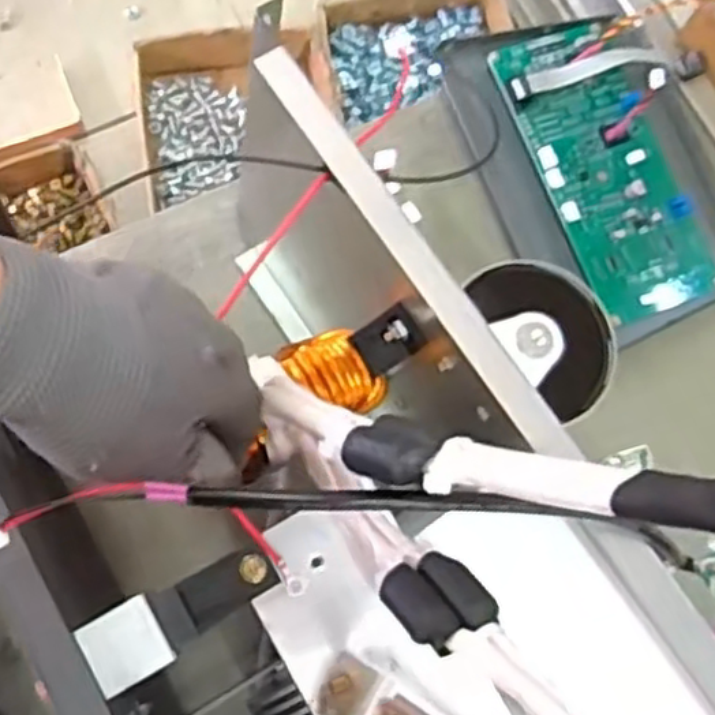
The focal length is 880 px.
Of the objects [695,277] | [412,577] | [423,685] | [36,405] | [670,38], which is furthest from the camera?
[670,38]

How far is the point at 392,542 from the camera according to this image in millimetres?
307

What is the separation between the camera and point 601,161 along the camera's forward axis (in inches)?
23.69

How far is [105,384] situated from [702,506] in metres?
0.159

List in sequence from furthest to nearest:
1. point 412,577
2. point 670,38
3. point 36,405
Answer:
point 670,38, point 412,577, point 36,405

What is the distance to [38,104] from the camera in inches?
26.39

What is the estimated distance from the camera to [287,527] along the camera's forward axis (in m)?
0.352

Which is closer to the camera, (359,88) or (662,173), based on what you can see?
(662,173)

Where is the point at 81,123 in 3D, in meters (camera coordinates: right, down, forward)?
(-0.216, -0.183, 0.663)

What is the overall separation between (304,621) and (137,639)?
0.232 ft

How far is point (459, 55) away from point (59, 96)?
0.314 meters

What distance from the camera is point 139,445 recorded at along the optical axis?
0.273 meters

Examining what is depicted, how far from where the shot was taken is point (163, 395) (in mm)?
271

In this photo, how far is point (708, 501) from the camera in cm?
19.4

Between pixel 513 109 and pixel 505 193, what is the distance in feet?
0.179

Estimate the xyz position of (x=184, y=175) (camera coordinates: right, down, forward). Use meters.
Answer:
(-0.133, -0.140, 0.662)

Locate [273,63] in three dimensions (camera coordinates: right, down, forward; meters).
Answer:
(-0.034, -0.119, 0.350)

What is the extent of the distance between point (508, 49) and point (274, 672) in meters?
0.428

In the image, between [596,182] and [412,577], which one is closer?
[412,577]

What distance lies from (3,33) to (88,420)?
1.824 feet

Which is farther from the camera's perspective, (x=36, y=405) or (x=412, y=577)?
(x=412, y=577)

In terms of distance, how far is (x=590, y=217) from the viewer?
588mm

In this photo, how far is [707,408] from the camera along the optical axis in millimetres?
621
